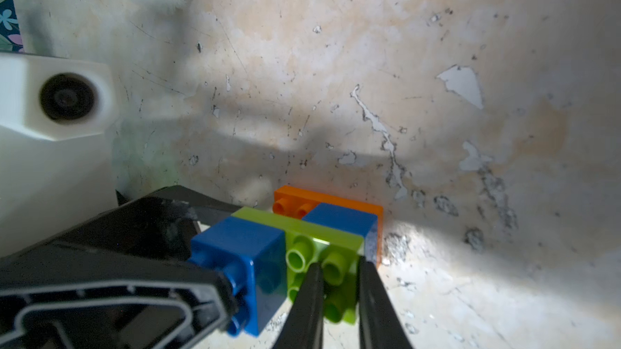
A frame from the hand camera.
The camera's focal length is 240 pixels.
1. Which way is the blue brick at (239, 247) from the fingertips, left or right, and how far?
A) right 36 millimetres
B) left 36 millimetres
B
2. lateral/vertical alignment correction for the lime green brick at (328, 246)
left 3 millimetres, up 16 millimetres
